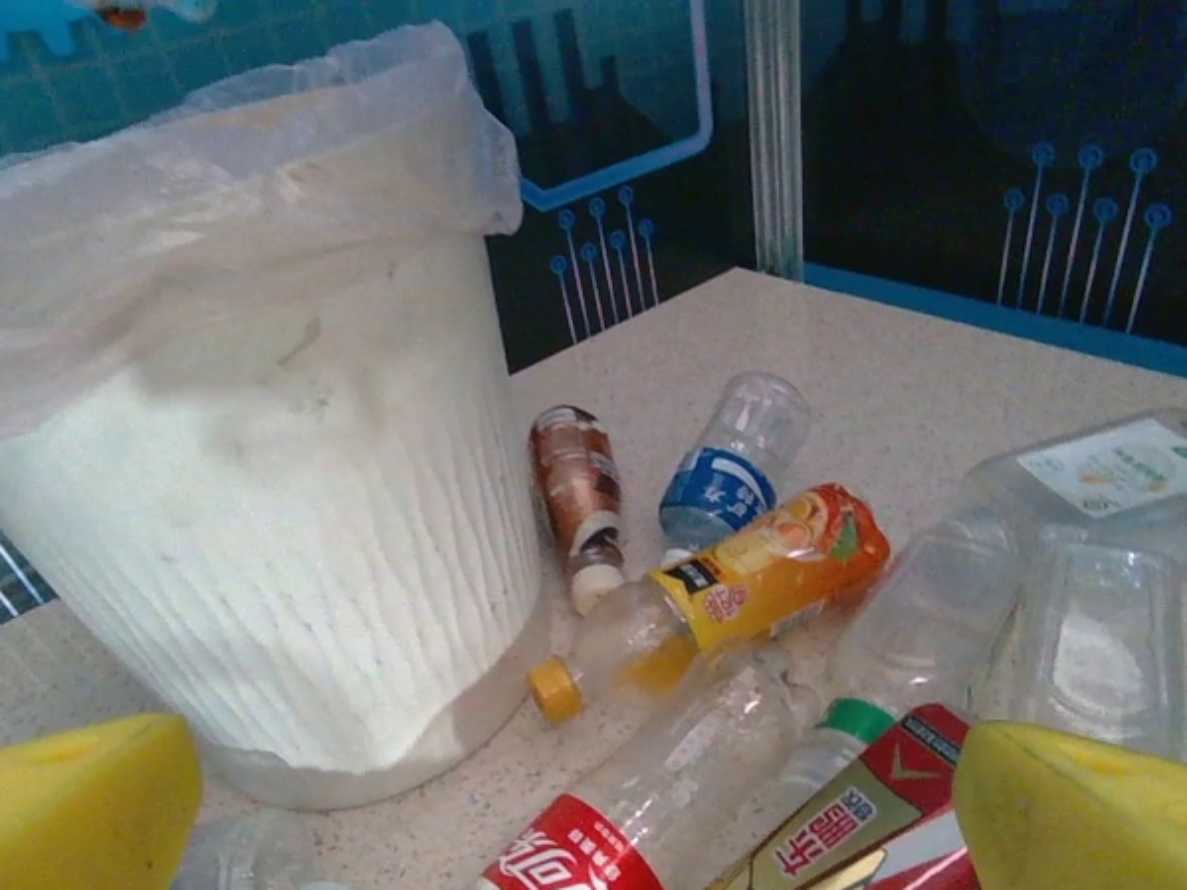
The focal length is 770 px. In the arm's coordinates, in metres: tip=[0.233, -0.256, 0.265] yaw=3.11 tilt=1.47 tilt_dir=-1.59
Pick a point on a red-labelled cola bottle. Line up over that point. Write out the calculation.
Red-labelled cola bottle: at (593, 873)
Spot straight below the gripper: below the picture
Error right in the picture ≈ -0.025 m
Error up in the picture ≈ 0.096 m
Picture right, in the arm's axes = (cos(yaw), sin(yaw)) = (cos(3.11), sin(3.11)) = (-1.000, 0.032)
Picture up, in the arm's axes = (-sin(yaw), cos(yaw)) = (-0.032, -1.000)
Move = error right × picture right + error up × picture up = -0.025 × (-1.000, 0.032) + 0.096 × (-0.032, -1.000) = (0.022, -0.097) m
New position = tip + move = (0.233, -0.256) + (0.022, -0.097) = (0.255, -0.353) m
Length of the move = √(0.022² + (-0.097)²) = 0.099 m
Already lined up (within 0.02 m)? 0.099 ≥ 0.02, so no
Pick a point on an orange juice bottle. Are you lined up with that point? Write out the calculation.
Orange juice bottle: at (752, 579)
Spot straight below the gripper: below the picture
Error right in the picture ≈ 0.059 m
Error up in the picture ≈ 0.244 m
Picture right, in the arm's axes = (cos(yaw), sin(yaw)) = (cos(3.11), sin(3.11)) = (-1.000, 0.032)
Picture up, in the arm's axes = (-sin(yaw), cos(yaw)) = (-0.032, -1.000)
Move = error right × picture right + error up × picture up = 0.059 × (-1.000, 0.032) + 0.244 × (-0.032, -1.000) = (-0.067, -0.242) m
New position = tip + move = (0.233, -0.256) + (-0.067, -0.242) = (0.166, -0.498) m
Length of the move = √((-0.067)² + (-0.242)²) = 0.251 m
Lined up (within 0.02 m)? 0.251 ≥ 0.02, so no
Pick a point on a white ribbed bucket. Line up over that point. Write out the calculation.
White ribbed bucket: at (266, 536)
Spot straight below the gripper: below the picture
Error right in the picture ≈ -0.126 m
Error up in the picture ≈ 0.162 m
Picture right, in the arm's axes = (cos(yaw), sin(yaw)) = (cos(3.11), sin(3.11)) = (-1.000, 0.032)
Picture up, in the arm's axes = (-sin(yaw), cos(yaw)) = (-0.032, -1.000)
Move = error right × picture right + error up × picture up = -0.126 × (-1.000, 0.032) + 0.162 × (-0.032, -1.000) = (0.121, -0.166) m
New position = tip + move = (0.233, -0.256) + (0.121, -0.166) = (0.354, -0.422) m
Length of the move = √(0.121² + (-0.166)²) = 0.205 m
Already lined up (within 0.02 m)? 0.205 ≥ 0.02, so no
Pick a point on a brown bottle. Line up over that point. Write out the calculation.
Brown bottle: at (579, 482)
Spot straight below the gripper: below the picture
Error right in the picture ≈ -0.030 m
Error up in the picture ≈ 0.357 m
Picture right, in the arm's axes = (cos(yaw), sin(yaw)) = (cos(3.11), sin(3.11)) = (-1.000, 0.032)
Picture up, in the arm's axes = (-sin(yaw), cos(yaw)) = (-0.032, -1.000)
Move = error right × picture right + error up × picture up = -0.030 × (-1.000, 0.032) + 0.357 × (-0.032, -1.000) = (0.019, -0.358) m
New position = tip + move = (0.233, -0.256) + (0.019, -0.358) = (0.252, -0.614) m
Length of the move = √(0.019² + (-0.358)²) = 0.359 m
Already lined up (within 0.02 m)? 0.359 ≥ 0.02, so no
